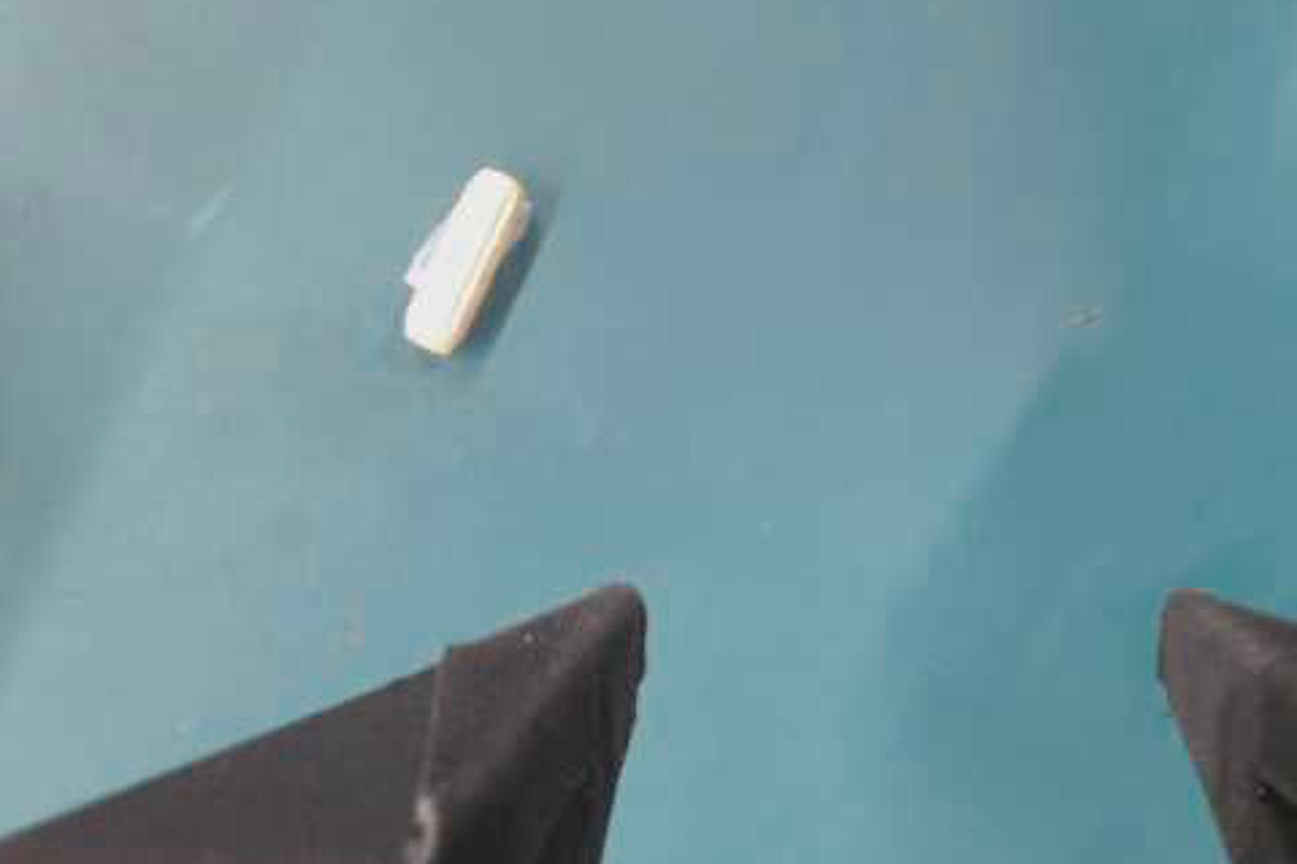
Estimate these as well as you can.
Based on the photo, the length of the rod is estimated at 2.4 centimetres.
